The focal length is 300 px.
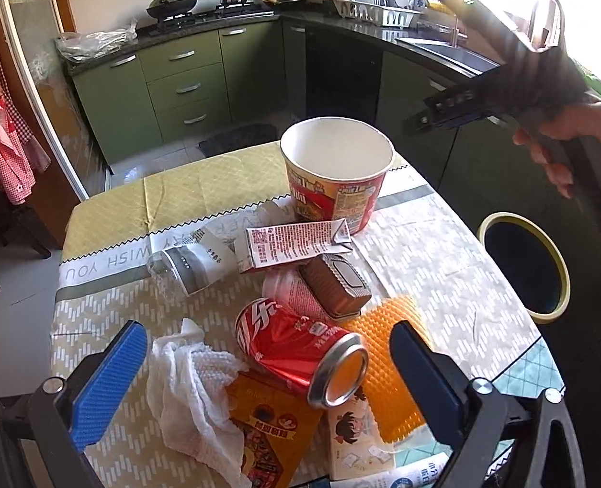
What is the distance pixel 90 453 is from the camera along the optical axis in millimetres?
186

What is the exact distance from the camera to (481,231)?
1.462ft

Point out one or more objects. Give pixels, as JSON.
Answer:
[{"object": "noodle cup", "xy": [335, 177]}]

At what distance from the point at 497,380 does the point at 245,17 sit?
1883 millimetres

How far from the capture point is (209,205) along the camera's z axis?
0.408 metres

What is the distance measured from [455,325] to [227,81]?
179.3cm

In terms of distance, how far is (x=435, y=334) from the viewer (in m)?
0.288

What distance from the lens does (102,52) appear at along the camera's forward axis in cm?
108.3

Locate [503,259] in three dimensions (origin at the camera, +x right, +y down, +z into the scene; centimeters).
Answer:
(43.0, 3.2, 51.4)

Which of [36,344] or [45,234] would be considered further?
[45,234]

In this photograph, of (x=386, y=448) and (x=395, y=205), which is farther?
(x=395, y=205)

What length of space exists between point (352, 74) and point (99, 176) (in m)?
1.476

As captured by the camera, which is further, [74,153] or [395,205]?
[74,153]

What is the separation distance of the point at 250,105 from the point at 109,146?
962 millimetres

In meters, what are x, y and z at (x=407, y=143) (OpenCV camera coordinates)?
(0.427, -0.388, 1.054)

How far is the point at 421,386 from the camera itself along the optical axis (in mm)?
86

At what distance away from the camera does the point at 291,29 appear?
1.368 metres

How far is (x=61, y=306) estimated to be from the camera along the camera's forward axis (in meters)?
0.289
